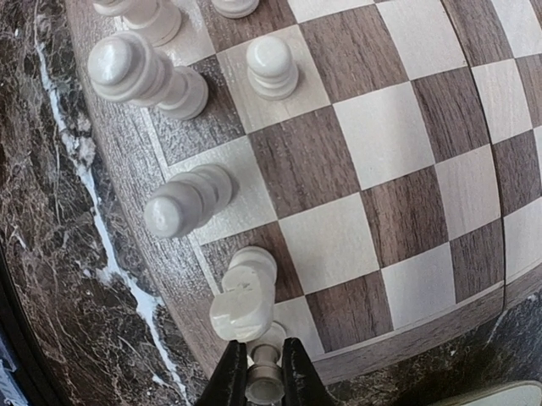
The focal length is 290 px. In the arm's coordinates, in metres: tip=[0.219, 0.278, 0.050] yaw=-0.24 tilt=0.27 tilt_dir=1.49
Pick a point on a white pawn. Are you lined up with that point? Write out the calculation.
White pawn: at (273, 74)
Spot straight below the gripper: (264, 350)
Gap right in the picture ≈ 0.004 m
Gap up in the picture ≈ 0.086 m
Picture right, in the arm's axes = (cos(yaw), sin(yaw)) = (cos(-0.24), sin(-0.24)) = (0.971, -0.238)
Picture up, in the arm's axes = (-sin(yaw), cos(yaw)) = (0.238, 0.971)
Move = gap right × picture right + gap up × picture up = 0.004 × (0.971, -0.238) + 0.086 × (0.238, 0.971) = (0.024, 0.083) m
New position = tip + move = (0.219, 0.278) + (0.024, 0.083) = (0.243, 0.361) m
Distance to move = √(0.024² + 0.083²) = 0.086 m
Lined up (within 0.02 m)? 0.086 ≥ 0.02, so no
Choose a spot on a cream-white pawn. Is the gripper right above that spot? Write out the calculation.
Cream-white pawn: at (181, 206)
Spot straight below the gripper: (264, 350)
Gap right in the picture ≈ -0.016 m
Gap up in the picture ≈ 0.057 m
Picture right, in the arm's axes = (cos(yaw), sin(yaw)) = (cos(-0.24), sin(-0.24)) = (0.971, -0.238)
Picture up, in the arm's axes = (-sin(yaw), cos(yaw)) = (0.238, 0.971)
Move = gap right × picture right + gap up × picture up = -0.016 × (0.971, -0.238) + 0.057 × (0.238, 0.971) = (-0.002, 0.059) m
New position = tip + move = (0.219, 0.278) + (-0.002, 0.059) = (0.217, 0.337) m
Distance to move = √((-0.002)² + 0.059²) = 0.059 m
Lined up (within 0.02 m)? 0.059 ≥ 0.02, so no
